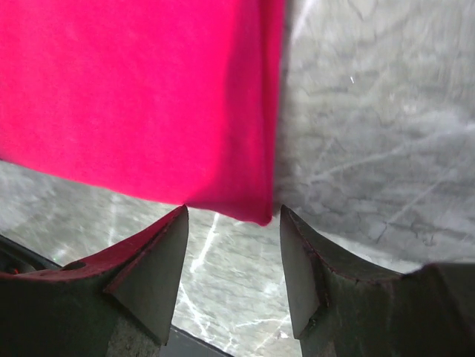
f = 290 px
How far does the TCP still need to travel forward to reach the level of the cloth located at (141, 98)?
1.4 in ahead.
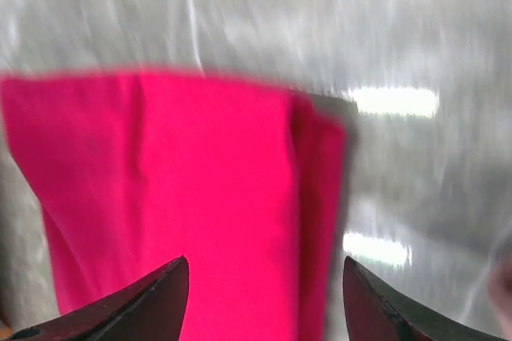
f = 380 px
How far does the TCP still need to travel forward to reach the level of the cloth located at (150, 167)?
3.4 in ahead.
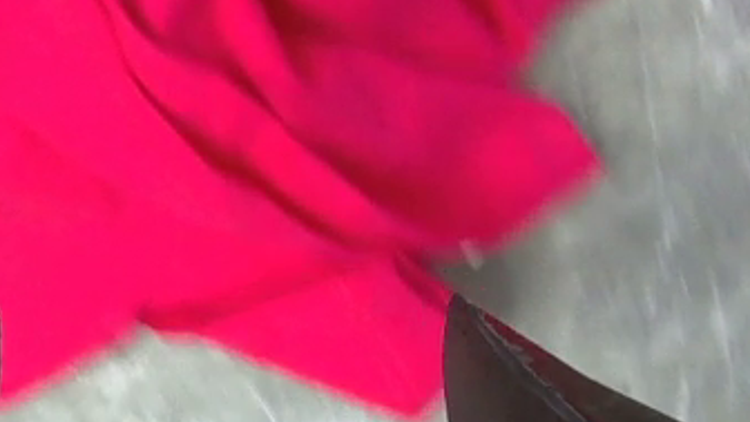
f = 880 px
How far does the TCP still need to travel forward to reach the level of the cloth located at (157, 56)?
3.0 in ahead.
